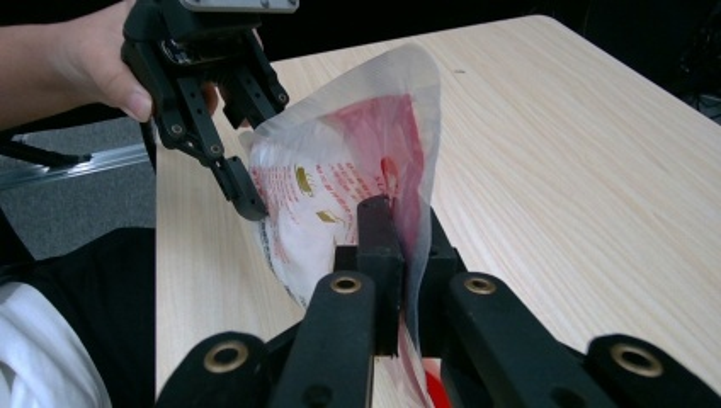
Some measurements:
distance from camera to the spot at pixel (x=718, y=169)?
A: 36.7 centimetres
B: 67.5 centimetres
A: 36.7 centimetres

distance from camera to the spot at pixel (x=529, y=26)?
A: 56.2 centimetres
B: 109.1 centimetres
A: 56.2 centimetres

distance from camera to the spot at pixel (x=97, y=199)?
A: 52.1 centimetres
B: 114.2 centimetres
B: 114.2 centimetres

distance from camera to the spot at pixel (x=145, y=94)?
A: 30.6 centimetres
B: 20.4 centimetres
B: 20.4 centimetres

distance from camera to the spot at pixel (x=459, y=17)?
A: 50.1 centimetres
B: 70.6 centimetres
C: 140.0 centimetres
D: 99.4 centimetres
C: 140.0 centimetres

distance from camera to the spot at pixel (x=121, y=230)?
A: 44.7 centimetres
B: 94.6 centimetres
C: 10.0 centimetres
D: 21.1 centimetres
A: 44.7 centimetres

